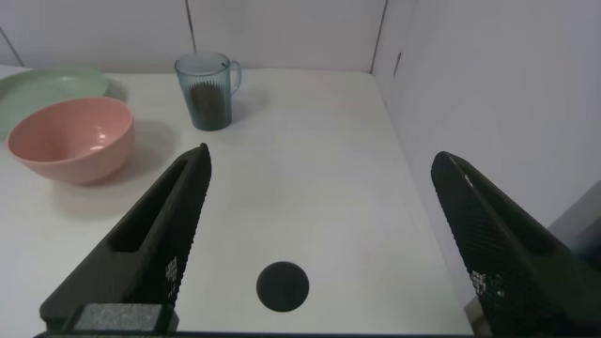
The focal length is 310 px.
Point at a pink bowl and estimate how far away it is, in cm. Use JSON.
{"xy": [71, 141], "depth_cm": 46.1}
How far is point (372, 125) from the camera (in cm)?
57.2
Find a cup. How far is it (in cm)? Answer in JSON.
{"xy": [201, 78], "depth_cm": 45.7}
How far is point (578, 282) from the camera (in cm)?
6.9
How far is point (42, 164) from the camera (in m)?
0.358
